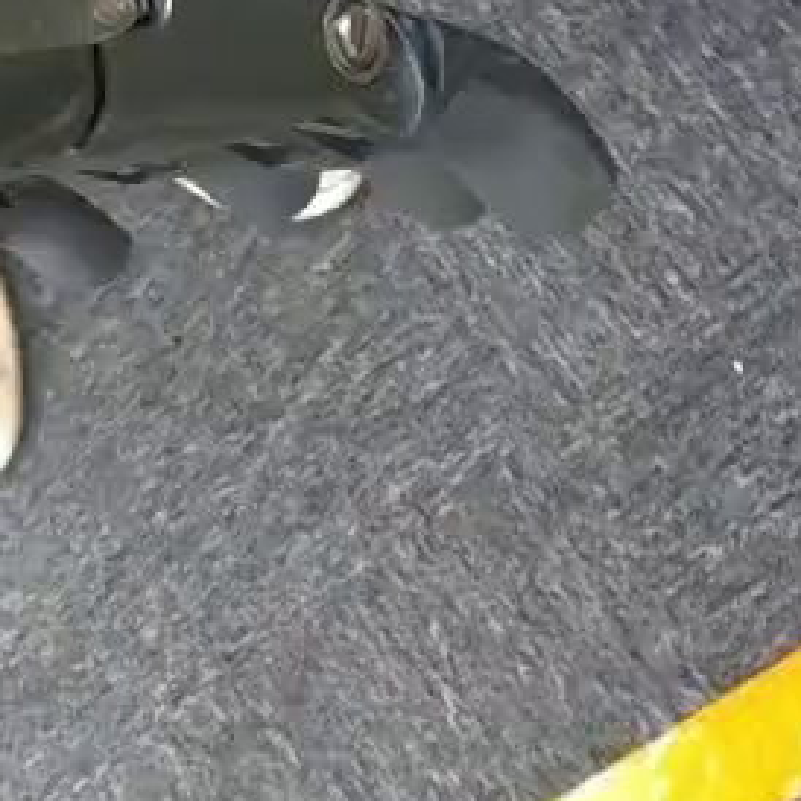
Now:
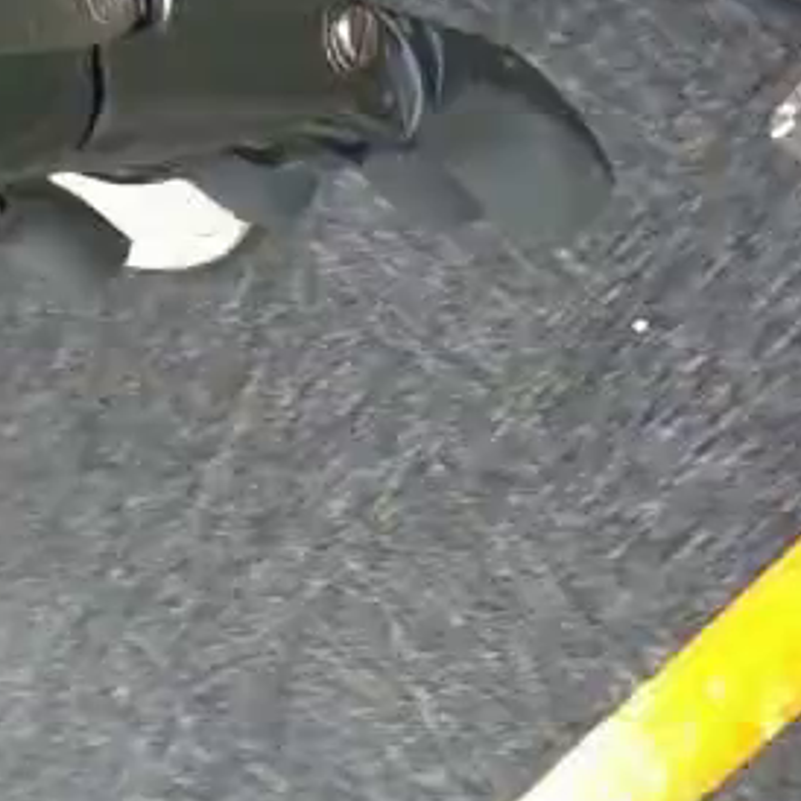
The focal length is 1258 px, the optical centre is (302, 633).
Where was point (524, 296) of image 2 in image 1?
[624, 314]
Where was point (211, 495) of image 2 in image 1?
[270, 457]
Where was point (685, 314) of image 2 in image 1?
[784, 363]
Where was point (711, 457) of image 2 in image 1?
[785, 513]
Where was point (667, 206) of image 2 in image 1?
[789, 248]
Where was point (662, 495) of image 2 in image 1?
[727, 541]
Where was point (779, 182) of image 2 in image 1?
out of view
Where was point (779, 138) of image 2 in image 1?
out of view
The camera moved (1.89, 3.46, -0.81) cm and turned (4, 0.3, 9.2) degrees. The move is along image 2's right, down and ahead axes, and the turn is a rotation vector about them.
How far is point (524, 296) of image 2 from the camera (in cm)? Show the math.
Match in image 1: (624, 314)
Lens distortion: small
With the camera's turn undone = (624, 314) rotated by (-4, -0.3, -9.2) degrees = (565, 360)
Parallax in y = 360 − 296 = 64 px
Pixels from centre = 360 − 633 = -273 px
Depth = (focal length × move down − pixels from centre × move ahead) / parallax = (1258 × 3.46 − (-273) × (-0.81)) / 64 = (4352.68 − 221.13) / 64 = 4131.55 / 64 = 64.6 cm
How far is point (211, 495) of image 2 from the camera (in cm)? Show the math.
Match in image 1: (270, 457)
Lens distortion: small
With the camera's turn undone = (270, 457) rotated by (-4, -0.3, -9.2) degrees = (243, 553)
Parallax in y = 553 − 495 = 58 px
Pixels from centre = 553 − 633 = -80 px
Depth = (focal length × move down − pixels from centre × move ahead) / parallax = (1258 × 3.46 − (-80) × (-0.81)) / 58 = (4352.68 − 64.8) / 58 = 4287.88 / 58 = 73.9 cm
